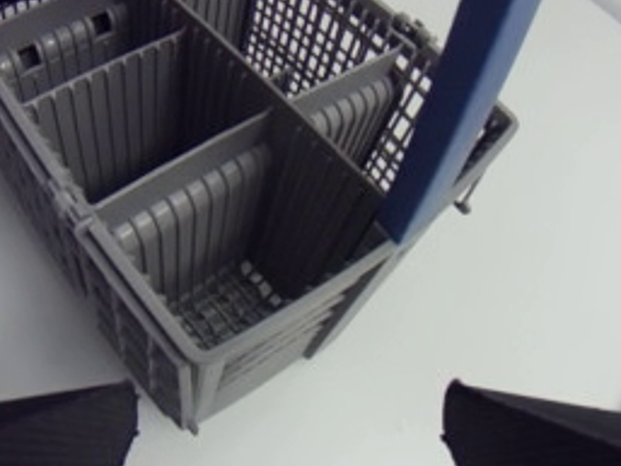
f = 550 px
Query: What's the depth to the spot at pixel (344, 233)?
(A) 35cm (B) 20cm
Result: B
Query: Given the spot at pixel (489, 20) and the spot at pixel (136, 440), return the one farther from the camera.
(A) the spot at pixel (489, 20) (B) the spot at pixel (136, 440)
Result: B
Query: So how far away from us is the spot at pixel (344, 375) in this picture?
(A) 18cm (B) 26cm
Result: B
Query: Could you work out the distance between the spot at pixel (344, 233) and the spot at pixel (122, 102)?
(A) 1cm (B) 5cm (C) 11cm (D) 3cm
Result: C
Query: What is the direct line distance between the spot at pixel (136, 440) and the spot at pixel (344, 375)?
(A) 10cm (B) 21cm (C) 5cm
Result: A
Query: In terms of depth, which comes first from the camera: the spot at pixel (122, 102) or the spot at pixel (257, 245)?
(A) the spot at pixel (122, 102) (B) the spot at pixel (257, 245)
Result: A
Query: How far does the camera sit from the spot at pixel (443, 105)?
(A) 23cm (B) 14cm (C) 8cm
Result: B
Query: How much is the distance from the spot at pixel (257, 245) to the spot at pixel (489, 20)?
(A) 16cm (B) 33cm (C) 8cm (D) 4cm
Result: A
